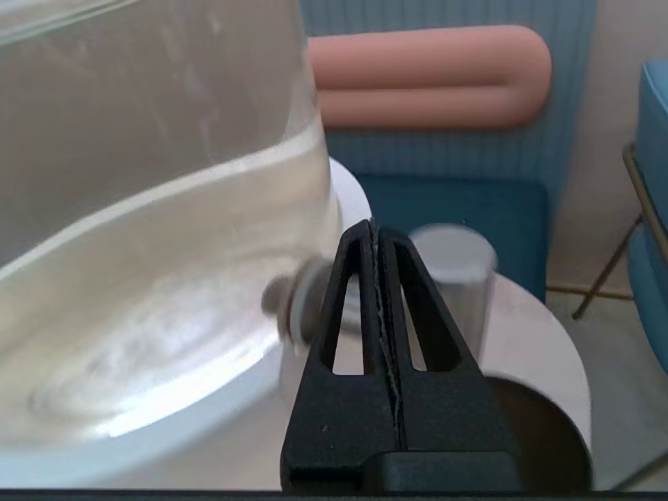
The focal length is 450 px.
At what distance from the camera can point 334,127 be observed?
1.16 meters

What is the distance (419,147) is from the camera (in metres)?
1.14

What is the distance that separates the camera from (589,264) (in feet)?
4.02

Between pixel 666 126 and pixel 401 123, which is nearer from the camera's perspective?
pixel 666 126

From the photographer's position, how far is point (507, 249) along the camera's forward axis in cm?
98.0

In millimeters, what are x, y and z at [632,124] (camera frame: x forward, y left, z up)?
(963, -634, 268)

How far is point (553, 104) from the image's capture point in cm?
96.0

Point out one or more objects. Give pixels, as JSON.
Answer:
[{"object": "tap", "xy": [455, 257]}]

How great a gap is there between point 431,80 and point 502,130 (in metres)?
0.20

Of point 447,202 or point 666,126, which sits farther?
point 447,202

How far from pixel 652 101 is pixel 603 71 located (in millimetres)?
297

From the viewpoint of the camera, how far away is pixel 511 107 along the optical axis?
0.96 meters

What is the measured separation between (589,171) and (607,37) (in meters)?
0.30

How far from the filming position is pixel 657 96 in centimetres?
64.4

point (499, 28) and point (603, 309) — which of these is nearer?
point (499, 28)

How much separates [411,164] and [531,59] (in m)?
0.37

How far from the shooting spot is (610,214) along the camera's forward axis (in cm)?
111.3

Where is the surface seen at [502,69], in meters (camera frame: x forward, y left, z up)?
(0.918, -0.340, 0.364)
